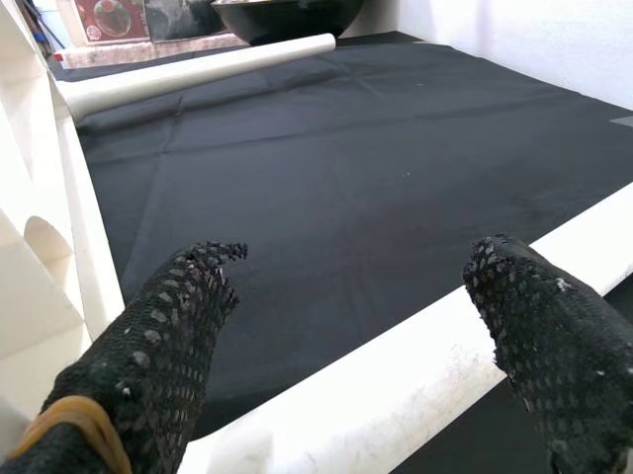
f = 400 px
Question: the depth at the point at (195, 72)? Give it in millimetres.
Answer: The camera is 559 mm from the point at (195, 72).

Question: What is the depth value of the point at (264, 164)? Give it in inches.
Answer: The depth is 14.9 in.

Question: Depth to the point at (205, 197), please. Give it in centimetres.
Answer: Depth: 32.9 cm.

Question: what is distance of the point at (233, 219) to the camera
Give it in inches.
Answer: Approximately 11.7 in.

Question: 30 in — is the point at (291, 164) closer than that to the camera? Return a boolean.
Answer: True

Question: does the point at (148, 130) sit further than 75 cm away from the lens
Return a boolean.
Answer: False

